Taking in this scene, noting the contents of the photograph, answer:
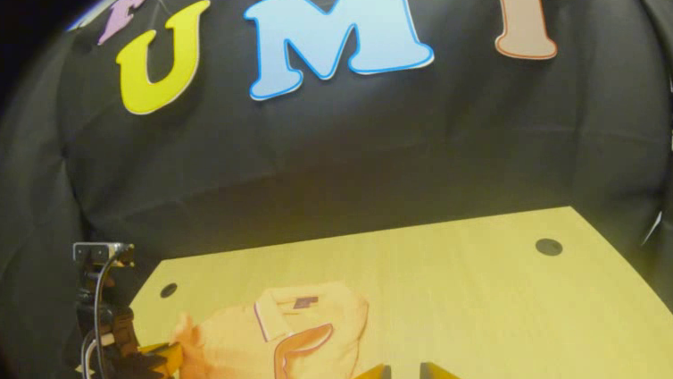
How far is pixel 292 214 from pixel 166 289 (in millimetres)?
426

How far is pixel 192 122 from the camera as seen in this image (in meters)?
0.675

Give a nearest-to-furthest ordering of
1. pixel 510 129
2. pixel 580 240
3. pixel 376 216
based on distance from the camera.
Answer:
pixel 580 240, pixel 510 129, pixel 376 216

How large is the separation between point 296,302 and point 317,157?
353 mm

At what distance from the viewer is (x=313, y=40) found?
0.575 metres

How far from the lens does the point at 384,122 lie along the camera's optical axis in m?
0.594

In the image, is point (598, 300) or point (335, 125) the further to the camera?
point (335, 125)

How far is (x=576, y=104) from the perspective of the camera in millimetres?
462

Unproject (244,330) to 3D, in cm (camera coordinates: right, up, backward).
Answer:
(-17.7, -26.2, -42.9)

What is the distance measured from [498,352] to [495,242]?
0.291 metres

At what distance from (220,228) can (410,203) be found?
51.5 centimetres

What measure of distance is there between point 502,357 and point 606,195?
1.878 feet

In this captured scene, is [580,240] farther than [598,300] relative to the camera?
Yes

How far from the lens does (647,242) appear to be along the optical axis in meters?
0.406

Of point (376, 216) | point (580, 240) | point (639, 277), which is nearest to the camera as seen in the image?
point (639, 277)

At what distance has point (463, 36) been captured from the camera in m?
0.501

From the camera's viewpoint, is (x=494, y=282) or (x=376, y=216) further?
(x=376, y=216)

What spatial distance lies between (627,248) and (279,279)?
93.2cm

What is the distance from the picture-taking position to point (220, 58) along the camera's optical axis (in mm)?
626

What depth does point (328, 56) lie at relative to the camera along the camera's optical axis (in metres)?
0.578

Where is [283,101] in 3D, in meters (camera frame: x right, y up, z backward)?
(-0.129, 0.229, -0.625)

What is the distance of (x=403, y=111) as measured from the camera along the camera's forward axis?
1.900 ft

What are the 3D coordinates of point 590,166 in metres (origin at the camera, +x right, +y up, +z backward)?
(0.586, 0.101, -0.486)
